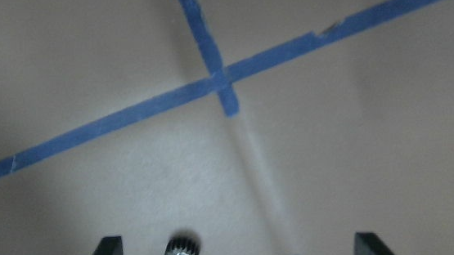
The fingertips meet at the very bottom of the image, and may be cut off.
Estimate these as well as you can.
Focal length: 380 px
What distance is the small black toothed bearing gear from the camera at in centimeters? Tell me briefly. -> Roughly 24.3 cm.
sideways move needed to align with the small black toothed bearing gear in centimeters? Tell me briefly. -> Maybe 2.9 cm to the left.
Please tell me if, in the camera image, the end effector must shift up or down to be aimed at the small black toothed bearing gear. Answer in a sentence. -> It has to go down to point at the small black toothed bearing gear.
